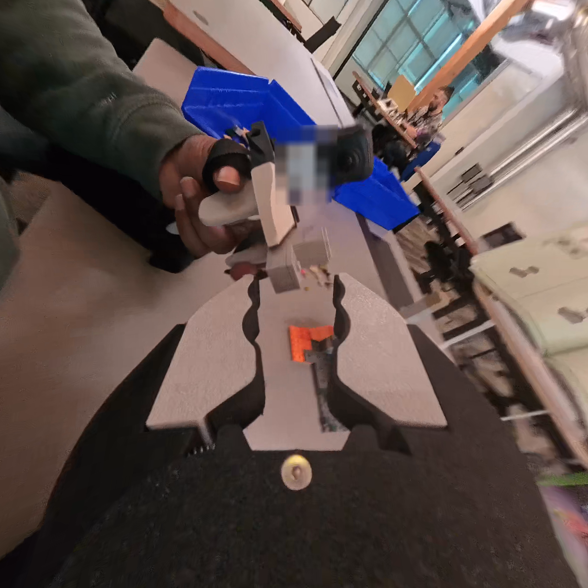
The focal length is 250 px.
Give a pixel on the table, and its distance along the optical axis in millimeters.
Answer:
(75, 318), 206 millimeters

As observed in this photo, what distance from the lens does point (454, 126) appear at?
482.3 cm

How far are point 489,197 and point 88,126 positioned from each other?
5.827 metres

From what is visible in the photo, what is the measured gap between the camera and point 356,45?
12.044 ft

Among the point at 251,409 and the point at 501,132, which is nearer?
the point at 251,409

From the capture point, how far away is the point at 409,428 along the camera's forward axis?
0.199 feet

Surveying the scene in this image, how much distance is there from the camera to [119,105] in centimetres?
22.4

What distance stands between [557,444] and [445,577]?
5.968 feet

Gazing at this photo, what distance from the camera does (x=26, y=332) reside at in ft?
0.609

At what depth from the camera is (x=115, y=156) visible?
234mm

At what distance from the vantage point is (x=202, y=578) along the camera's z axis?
0.038 metres

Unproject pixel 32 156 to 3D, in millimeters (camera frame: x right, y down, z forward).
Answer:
(-283, -148, 278)

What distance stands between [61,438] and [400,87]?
12.374 ft

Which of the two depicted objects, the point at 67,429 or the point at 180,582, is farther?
the point at 67,429

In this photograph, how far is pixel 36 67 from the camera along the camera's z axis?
0.216 m

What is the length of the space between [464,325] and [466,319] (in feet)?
5.196

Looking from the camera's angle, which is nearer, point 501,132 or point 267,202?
point 267,202

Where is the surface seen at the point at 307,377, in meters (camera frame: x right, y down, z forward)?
(0.017, 0.104, 0.317)
